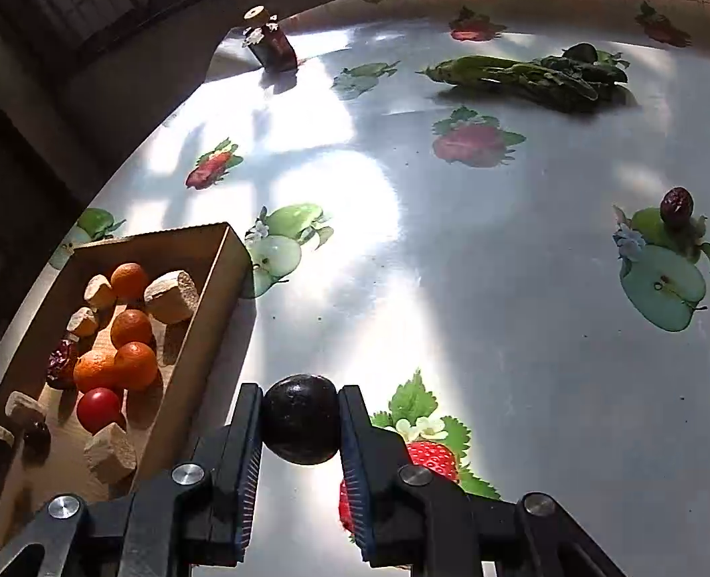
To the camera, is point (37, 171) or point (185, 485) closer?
point (185, 485)

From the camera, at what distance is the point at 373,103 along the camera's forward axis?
38.2 cm

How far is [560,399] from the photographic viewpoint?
174 mm

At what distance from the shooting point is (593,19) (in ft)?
1.237

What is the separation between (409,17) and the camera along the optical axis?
486 millimetres

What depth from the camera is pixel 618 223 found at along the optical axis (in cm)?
21.8

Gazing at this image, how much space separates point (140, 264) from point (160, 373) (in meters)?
0.115

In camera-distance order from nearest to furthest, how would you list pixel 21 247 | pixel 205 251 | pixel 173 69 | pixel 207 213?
pixel 205 251 → pixel 207 213 → pixel 173 69 → pixel 21 247

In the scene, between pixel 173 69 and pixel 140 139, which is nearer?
pixel 173 69

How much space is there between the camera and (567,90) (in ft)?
0.933

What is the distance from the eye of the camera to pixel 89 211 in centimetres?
40.0

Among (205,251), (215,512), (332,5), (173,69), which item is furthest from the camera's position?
(173,69)

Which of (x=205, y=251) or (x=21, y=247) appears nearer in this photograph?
(x=205, y=251)

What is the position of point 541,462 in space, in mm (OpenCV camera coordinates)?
(86, 77, 160)

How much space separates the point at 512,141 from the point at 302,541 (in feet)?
0.982

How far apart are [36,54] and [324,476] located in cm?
220.4

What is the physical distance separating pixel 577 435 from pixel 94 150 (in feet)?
7.196

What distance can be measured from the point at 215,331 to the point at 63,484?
0.166 metres

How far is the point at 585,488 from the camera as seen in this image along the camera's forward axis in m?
0.145

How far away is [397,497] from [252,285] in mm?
225

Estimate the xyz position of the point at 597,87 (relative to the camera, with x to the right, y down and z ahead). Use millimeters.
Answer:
(216, -169, 279)

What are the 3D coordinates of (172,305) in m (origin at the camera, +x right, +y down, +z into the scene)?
(-0.122, 0.012, 0.257)

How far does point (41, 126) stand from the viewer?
1.349 m
